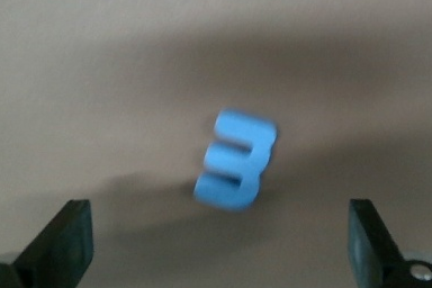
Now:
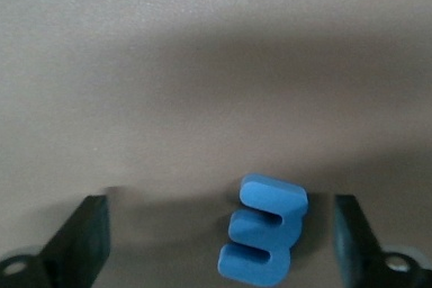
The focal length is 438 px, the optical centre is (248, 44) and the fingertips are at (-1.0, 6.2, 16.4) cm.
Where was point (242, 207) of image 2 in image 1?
[216, 140]
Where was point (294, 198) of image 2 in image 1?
[263, 132]
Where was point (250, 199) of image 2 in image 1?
[223, 132]
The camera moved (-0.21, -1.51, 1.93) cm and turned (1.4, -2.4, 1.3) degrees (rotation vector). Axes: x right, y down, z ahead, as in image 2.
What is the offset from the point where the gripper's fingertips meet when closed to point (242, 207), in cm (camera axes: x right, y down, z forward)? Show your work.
Same point in image 1: (216, 140)
Lens distortion: small
Without the rotation = (216, 140) rotated by (-1.4, 2.4, -1.3) degrees = (237, 152)
Disparity in y = 152 − 207 = -55 px
Pixels from centre = 152 − 44 = 108 px
Depth = (focal length × move down − pixels from centre × move ahead) ÷ disparity = (438 × (-1.51) − 108 × 1.93) ÷ (-55) = (-661.38 − 208.44) ÷ (-55) = -869.82 ÷ (-55) = 15.8 cm
Right of the camera = (x − centre x) × depth ÷ focal length = (242 − 248) × 15.8 ÷ 438 = -0.2 cm
Down from the camera = (y − centre y) × depth ÷ focal length = (207 − 44) × 15.8 ÷ 438 = 5.9 cm
From the fingertips = (right, down, depth) − fingertips = (-0.2, 5.9, 15.8) − (-1.0, 6.2, 16.4) = (0.8, -0.3, -0.6) cm
Between the fingers? yes
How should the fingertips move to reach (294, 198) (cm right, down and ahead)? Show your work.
Same point in image 1: (263, 132)
Lens distortion: small
Without the rotation = (263, 132) rotated by (-1.4, 2.4, -1.3) degrees = (284, 143)
Disparity in y = 143 − 198 = -55 px
Pixels from centre = 143 − 44 = 99 px
Depth = (focal length × move down − pixels from centre × move ahead) ÷ disparity = (438 × (-1.51) − 99 × 1.93) ÷ (-55) = (-661.38 − 191.07) ÷ (-55) = -852.45 ÷ (-55) = 15.5 cm
Right of the camera = (x − centre x) × depth ÷ focal length = (294 − 248) × 15.5 ÷ 438 = 1.6 cm
Down from the camera = (y − centre y) × depth ÷ focal length = (198 − 44) × 15.5 ÷ 438 = 5.4 cm
From the fingertips = (right, down, depth) − fingertips = (1.6, 5.4, 15.5) − (-1.0, 6.2, 16.4) = (2.6, -0.8, -0.9) cm
Between the fingers? maybe
